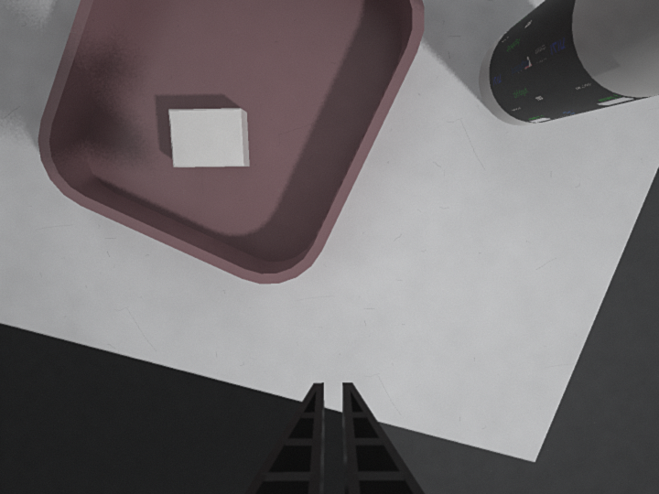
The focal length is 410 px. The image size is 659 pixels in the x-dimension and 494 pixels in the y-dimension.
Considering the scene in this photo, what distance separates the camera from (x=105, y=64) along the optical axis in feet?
0.711

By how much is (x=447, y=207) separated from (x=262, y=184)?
0.106 metres

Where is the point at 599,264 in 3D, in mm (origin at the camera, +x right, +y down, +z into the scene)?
(158, 10, 241)

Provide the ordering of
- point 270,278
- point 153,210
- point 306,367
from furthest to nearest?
point 306,367 > point 153,210 > point 270,278

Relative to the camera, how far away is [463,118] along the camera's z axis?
227mm

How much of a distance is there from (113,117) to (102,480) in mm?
551

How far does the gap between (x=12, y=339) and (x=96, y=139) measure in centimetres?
80.5

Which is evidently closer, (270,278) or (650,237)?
(270,278)

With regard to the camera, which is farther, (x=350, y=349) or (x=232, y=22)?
(x=350, y=349)

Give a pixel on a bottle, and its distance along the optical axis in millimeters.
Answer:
(572, 60), 142 millimeters

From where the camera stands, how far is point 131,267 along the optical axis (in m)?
0.244

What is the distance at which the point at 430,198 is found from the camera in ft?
0.771

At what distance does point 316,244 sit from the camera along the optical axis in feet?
0.682

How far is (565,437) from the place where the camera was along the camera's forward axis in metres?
1.307

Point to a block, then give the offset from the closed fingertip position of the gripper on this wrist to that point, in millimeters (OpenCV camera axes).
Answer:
(209, 137), offset (-63, -99, 98)

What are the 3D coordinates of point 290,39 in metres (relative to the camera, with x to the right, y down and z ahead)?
(-0.021, -0.110, 0.217)

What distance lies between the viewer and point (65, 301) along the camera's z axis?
0.813 feet

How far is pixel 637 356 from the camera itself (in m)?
1.256

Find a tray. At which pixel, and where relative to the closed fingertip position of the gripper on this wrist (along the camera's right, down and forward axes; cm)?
[227, 60], offset (-5.6, -14.3, 10.7)

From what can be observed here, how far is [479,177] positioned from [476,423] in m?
0.154
